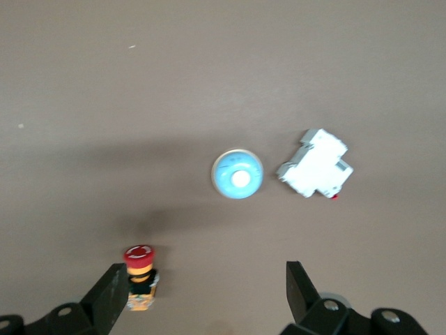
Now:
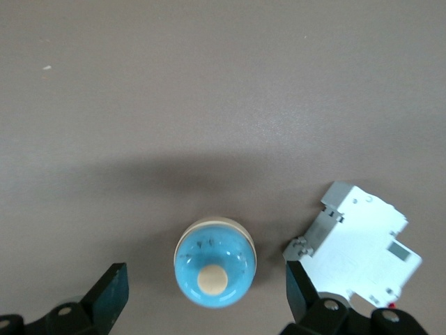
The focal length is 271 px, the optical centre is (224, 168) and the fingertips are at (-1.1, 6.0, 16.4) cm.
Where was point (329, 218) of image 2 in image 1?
[305, 149]
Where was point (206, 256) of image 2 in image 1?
[236, 166]
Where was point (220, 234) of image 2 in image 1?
[243, 155]
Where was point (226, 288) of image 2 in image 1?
[248, 184]
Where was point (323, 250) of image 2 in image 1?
[301, 164]
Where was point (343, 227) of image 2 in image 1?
[313, 152]
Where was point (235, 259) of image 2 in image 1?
[252, 169]
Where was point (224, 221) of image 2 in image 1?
[243, 150]
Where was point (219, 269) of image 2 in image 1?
[244, 173]
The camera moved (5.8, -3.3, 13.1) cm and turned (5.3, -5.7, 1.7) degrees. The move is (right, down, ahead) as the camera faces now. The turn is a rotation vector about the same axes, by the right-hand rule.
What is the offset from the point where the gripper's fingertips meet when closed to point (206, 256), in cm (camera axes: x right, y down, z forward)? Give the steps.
Same point in image 1: (236, 166)
Lens distortion: small
Without the rotation = (236, 166) rotated by (-5.3, 5.7, -1.7) degrees = (264, 190)
Shift in y = 190 − 256 = -66 px
Pixels from centre = 190 − 168 = 22 px
Depth = (focal length × move down − pixels from centre × move ahead) / shift = (271 × (-3.3) − 22 × 13.1) / (-66) = (-894.3 − 288.2) / (-66) = -1182.5 / (-66) = 17.9 cm
Right of the camera = (x − centre x) × depth / focal length = (206 − 224) × 17.9 / 271 = -1.2 cm
Down from the camera = (y − centre y) × depth / focal length = (256 − 168) × 17.9 / 271 = 5.8 cm
Offset = (right, down, depth) − fingertips = (-1.2, 5.8, 17.9) − (-1.1, 6.0, 16.4) = (-0.1, -0.2, 1.5) cm
Between the fingers? no
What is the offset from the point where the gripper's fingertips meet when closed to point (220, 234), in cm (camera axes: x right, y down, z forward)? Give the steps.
Same point in image 1: (243, 155)
Lens distortion: small
Without the rotation = (243, 155) rotated by (-5.3, 5.7, -1.7) degrees = (270, 179)
Shift in y = 179 − 234 = -55 px
Pixels from centre = 179 − 168 = 11 px
Depth = (focal length × move down − pixels from centre × move ahead) / shift = (271 × (-3.3) − 11 × 13.1) / (-55) = (-894.3 − 144.1) / (-55) = -1038.4 / (-55) = 18.9 cm
Right of the camera = (x − centre x) × depth / focal length = (220 − 224) × 18.9 / 271 = -0.3 cm
Down from the camera = (y − centre y) × depth / focal length = (234 − 168) × 18.9 / 271 = 4.6 cm
Offset = (right, down, depth) − fingertips = (-0.3, 4.6, 18.9) − (-1.1, 6.0, 16.4) = (0.8, -1.4, 2.5) cm
Between the fingers? no
